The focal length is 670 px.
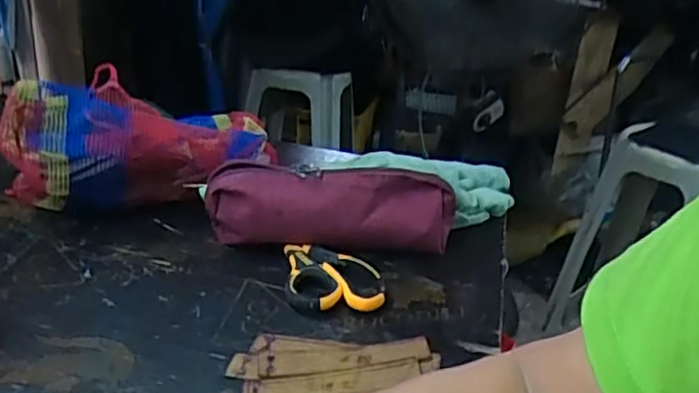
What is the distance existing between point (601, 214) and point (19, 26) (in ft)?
6.731

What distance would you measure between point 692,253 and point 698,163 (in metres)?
1.237

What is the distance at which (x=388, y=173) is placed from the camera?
602mm

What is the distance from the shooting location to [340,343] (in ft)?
1.621

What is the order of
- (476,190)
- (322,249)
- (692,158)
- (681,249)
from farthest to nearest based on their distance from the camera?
(692,158), (476,190), (322,249), (681,249)

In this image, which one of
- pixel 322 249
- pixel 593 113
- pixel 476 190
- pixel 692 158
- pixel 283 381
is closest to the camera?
pixel 283 381

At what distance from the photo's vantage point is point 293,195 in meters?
0.586

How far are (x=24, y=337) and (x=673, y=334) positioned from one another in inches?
16.66

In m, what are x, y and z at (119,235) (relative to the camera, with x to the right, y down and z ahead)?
(-0.213, 0.036, 0.614)

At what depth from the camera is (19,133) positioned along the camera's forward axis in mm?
546

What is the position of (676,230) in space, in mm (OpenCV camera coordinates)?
(136, 14, 281)

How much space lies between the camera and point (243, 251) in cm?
59.7

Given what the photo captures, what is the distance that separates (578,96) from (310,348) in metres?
1.549

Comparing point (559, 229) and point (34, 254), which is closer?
point (34, 254)

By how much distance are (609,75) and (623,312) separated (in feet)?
5.556

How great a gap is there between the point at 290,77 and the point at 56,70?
625mm

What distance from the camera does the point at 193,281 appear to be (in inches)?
21.84

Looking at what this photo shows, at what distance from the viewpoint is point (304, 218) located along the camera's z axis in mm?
587

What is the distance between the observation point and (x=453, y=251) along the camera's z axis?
0.628 m

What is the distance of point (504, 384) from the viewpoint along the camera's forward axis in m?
0.332

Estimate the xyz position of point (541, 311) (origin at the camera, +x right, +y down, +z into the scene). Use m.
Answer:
(0.496, 0.296, 1.734)

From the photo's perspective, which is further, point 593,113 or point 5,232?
point 593,113

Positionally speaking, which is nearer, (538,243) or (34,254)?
(34,254)
